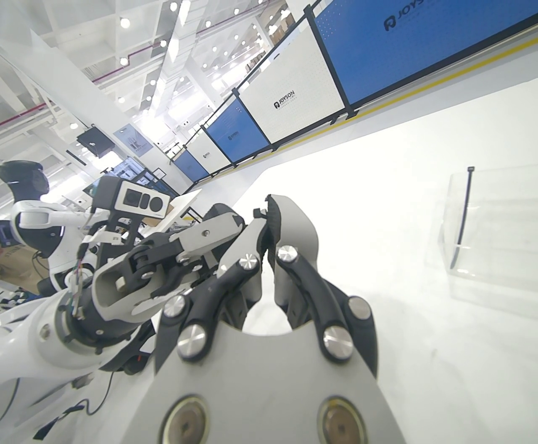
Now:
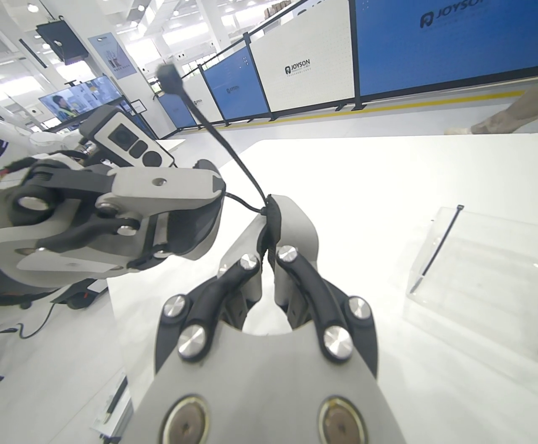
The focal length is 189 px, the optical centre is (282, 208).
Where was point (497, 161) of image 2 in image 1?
[500, 116]
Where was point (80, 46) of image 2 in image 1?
[108, 141]
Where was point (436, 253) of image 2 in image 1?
[466, 222]
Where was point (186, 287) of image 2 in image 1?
hidden
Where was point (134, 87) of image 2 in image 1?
[153, 159]
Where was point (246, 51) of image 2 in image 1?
[237, 102]
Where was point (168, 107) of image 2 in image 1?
[183, 166]
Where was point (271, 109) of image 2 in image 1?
[271, 141]
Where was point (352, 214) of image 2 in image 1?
[368, 208]
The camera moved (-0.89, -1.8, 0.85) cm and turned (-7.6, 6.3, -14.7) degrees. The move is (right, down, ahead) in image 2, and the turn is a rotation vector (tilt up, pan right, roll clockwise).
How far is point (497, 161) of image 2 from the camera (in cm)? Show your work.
Same point in image 1: (500, 116)
Lens distortion: small
Without the rotation = (500, 116) rotated by (7.6, -6.3, 14.7) degrees = (484, 150)
Parallax in x = 484 − 497 = -13 px
Pixels from centre = 484 − 282 = 202 px
Depth = (focal length × move right − pixels from centre × move ahead) ÷ parallax = (189 × (-0.89) − 202 × 0.85) ÷ (-13) = (-168.21 − 171.7) ÷ (-13) = -339.91 ÷ (-13) = 26.1 cm
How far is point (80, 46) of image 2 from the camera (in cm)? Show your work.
Same point in image 1: (108, 141)
Lens distortion: small
Without the rotation = (108, 141) rotated by (7.6, -6.3, 14.7) degrees = (80, 46)
Parallax in x = 80 − 80 = 0 px, too small to triangulate
Depth ≈ 281.1 cm
